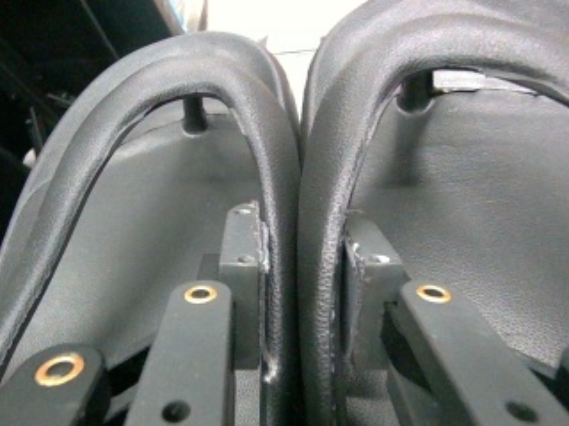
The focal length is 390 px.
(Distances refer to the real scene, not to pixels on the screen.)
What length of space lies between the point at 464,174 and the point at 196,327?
108 mm

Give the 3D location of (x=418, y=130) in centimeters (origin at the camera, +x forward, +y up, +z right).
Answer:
(14.5, 3.0, 4.9)

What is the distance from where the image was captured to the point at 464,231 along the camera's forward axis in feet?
0.396

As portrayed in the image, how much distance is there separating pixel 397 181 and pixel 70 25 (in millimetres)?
1340

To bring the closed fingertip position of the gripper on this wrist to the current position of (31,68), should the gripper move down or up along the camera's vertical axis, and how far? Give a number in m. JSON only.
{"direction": "up", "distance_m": 0.523}

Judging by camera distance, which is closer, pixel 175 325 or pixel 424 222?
pixel 175 325

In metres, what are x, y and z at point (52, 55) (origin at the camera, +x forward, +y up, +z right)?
(1.254, 0.532, -0.784)

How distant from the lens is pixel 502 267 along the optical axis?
0.112 meters

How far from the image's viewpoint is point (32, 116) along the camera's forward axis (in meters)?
1.368

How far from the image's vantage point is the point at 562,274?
10.9 centimetres

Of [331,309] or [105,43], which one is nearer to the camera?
[331,309]

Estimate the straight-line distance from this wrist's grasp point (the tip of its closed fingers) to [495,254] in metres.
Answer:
0.059

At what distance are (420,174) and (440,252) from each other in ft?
0.101

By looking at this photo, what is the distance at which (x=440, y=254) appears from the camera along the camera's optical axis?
11.7 cm

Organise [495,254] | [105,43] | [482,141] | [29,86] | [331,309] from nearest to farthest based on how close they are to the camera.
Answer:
[331,309]
[495,254]
[482,141]
[105,43]
[29,86]

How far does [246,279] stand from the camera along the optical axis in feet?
0.245

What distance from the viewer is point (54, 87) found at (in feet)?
4.567

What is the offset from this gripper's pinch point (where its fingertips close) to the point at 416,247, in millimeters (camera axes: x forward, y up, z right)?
(6, -4, 37)

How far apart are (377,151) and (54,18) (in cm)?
134.7

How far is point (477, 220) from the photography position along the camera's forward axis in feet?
0.401

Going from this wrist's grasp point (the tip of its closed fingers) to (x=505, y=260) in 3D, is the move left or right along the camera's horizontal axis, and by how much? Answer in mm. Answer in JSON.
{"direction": "right", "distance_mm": 61}

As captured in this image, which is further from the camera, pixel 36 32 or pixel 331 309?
pixel 36 32

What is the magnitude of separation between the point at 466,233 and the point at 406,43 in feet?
0.200

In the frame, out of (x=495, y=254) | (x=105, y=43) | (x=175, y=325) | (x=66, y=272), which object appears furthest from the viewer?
(x=105, y=43)

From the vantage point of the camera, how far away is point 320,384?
0.269ft

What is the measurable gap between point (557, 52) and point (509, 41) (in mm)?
10

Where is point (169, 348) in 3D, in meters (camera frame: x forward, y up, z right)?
(0.057, -0.020, -0.017)
